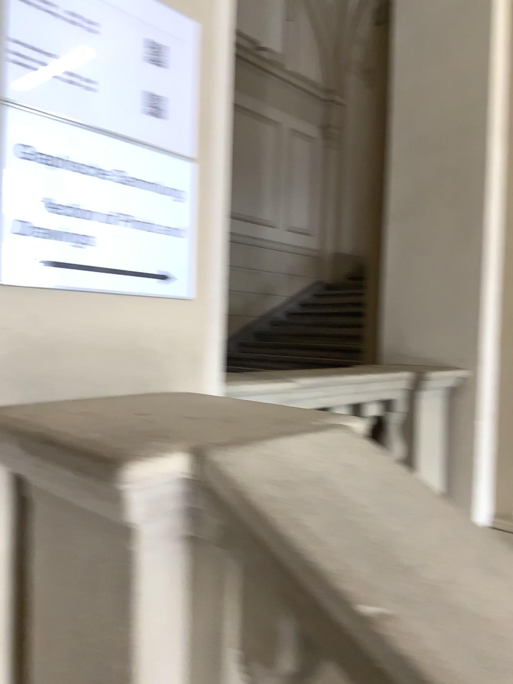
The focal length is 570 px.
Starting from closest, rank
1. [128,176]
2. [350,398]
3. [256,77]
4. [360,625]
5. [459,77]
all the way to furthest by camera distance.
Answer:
[360,625] → [128,176] → [256,77] → [350,398] → [459,77]

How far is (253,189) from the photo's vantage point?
1291 millimetres

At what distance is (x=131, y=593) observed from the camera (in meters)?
0.75

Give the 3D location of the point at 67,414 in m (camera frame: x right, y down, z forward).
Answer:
(-0.26, 0.11, 0.78)

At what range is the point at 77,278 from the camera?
1.09 meters

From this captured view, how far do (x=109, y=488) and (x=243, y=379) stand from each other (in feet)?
2.76

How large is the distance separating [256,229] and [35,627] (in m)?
0.88

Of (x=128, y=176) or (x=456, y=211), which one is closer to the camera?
(x=128, y=176)

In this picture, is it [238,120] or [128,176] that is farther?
[238,120]

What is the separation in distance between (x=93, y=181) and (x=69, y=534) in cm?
64

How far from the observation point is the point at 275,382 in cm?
164

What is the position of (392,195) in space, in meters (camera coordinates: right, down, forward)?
(0.72, -0.73, 2.99)

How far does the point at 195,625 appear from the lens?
0.69m

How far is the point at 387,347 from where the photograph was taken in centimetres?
304

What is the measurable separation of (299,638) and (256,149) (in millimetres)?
1001

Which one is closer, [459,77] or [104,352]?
[104,352]

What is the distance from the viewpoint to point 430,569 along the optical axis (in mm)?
540

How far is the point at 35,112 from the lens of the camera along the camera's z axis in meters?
1.00

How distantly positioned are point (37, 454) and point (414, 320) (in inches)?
99.5

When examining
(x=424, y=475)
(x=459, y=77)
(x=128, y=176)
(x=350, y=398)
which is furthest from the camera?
(x=459, y=77)

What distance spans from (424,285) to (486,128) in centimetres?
83

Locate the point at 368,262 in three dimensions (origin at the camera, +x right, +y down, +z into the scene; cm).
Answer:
(61, -39, 306)

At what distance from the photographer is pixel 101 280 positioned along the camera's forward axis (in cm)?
110
